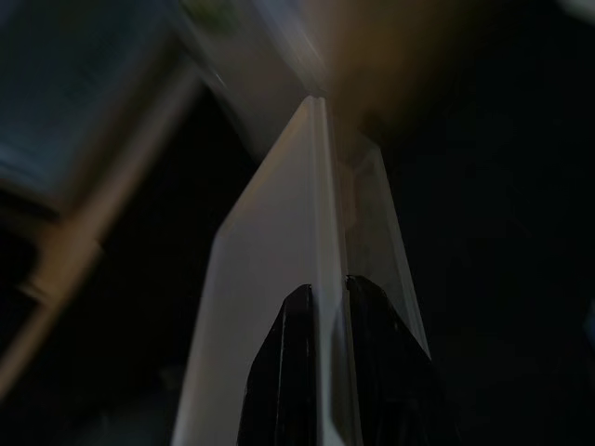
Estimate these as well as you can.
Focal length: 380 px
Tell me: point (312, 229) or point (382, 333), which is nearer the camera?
point (382, 333)
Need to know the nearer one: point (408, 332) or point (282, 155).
point (408, 332)
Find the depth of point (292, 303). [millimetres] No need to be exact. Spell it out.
one hundred millimetres
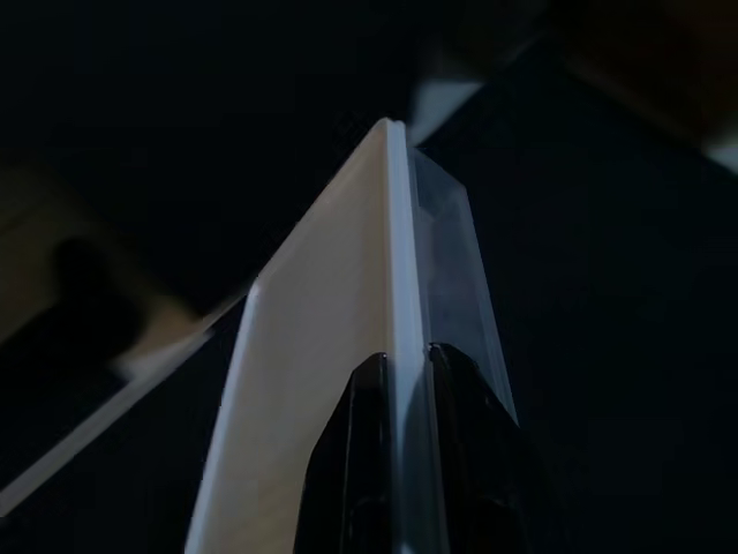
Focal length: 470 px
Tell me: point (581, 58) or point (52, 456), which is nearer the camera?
point (52, 456)
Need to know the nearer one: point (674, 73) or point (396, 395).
point (396, 395)
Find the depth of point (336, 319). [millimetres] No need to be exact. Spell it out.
one hundred seventy-four millimetres
